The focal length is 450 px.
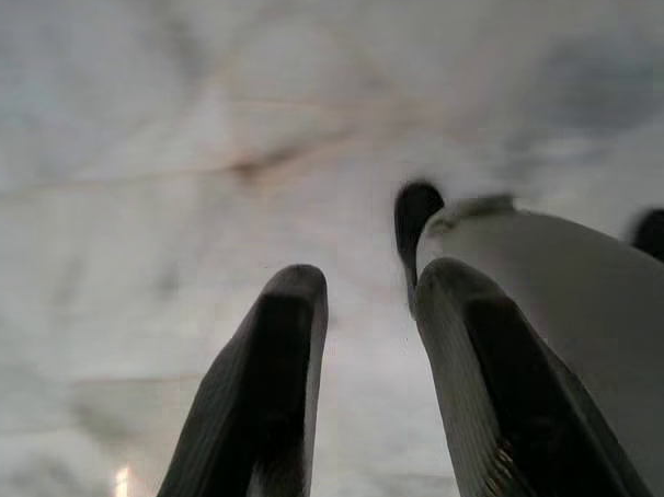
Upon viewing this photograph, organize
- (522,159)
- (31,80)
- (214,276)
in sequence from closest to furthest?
1. (522,159)
2. (214,276)
3. (31,80)

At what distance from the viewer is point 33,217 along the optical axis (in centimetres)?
80.9

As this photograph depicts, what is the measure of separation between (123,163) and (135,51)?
186 millimetres

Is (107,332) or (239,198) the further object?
(107,332)

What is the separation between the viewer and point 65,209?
79.3 cm

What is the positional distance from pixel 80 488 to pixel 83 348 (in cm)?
28.0

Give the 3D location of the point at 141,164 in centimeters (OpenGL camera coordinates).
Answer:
(-31.1, 13.8, -73.9)

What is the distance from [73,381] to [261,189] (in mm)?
517

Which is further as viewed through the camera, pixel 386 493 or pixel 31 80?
pixel 31 80

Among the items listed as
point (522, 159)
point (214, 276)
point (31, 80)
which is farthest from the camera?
point (31, 80)

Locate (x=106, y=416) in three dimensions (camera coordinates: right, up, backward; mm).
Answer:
(-406, -303, -813)

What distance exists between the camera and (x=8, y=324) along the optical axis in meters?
0.833

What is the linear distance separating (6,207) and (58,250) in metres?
0.133

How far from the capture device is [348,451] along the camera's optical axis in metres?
0.704

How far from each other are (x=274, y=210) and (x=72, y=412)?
557 mm

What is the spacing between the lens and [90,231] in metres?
0.780

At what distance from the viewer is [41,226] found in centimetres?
80.6

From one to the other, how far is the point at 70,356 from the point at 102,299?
0.434ft

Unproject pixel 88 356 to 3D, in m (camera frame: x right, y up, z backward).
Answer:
(-0.434, -0.192, -0.804)

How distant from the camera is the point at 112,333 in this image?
0.785 metres

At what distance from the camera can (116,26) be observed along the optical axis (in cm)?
76.5

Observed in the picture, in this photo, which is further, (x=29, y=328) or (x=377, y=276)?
(x=29, y=328)

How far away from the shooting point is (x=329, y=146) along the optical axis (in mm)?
625
